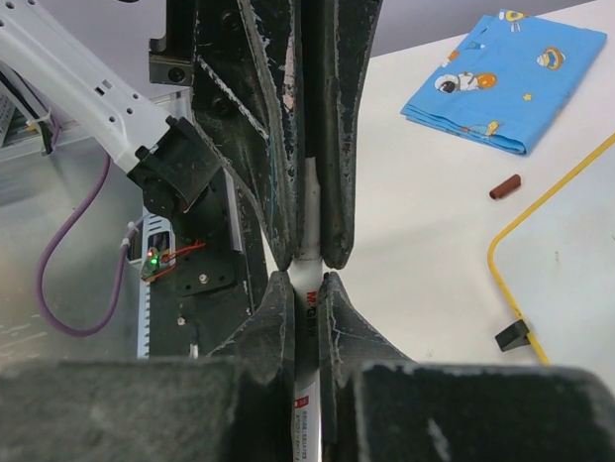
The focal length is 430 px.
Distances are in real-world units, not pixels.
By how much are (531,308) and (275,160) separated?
34.4cm

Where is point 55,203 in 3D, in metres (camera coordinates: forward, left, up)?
(0.628, 0.367, 0.040)

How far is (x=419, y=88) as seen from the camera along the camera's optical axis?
0.638 metres

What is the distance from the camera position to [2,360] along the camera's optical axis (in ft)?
1.604

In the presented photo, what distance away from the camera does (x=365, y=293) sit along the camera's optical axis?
1.504ft

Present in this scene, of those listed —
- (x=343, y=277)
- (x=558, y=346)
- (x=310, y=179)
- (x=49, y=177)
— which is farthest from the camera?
(x=49, y=177)

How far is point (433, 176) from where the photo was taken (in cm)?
53.6

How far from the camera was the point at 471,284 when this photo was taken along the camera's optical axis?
443mm

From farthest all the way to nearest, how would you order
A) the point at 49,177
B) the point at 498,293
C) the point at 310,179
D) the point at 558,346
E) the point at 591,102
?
1. the point at 49,177
2. the point at 591,102
3. the point at 498,293
4. the point at 558,346
5. the point at 310,179

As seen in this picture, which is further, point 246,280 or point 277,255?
point 246,280

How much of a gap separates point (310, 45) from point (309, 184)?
0.126 ft

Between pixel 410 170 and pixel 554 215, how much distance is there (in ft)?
0.690

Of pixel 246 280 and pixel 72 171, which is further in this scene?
pixel 72 171

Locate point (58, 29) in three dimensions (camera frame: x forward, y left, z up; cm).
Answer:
(38.5, 22.3, 18.1)

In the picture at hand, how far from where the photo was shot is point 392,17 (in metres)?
0.707

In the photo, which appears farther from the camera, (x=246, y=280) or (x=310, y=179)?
(x=246, y=280)

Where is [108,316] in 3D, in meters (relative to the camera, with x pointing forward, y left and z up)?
(0.497, 0.230, -0.099)

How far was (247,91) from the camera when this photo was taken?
0.138 metres

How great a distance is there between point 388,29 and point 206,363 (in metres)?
0.785

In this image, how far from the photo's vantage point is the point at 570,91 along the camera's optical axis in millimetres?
571

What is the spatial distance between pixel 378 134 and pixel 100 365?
595 millimetres

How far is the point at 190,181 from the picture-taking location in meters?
0.438

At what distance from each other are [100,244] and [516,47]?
2.189 feet
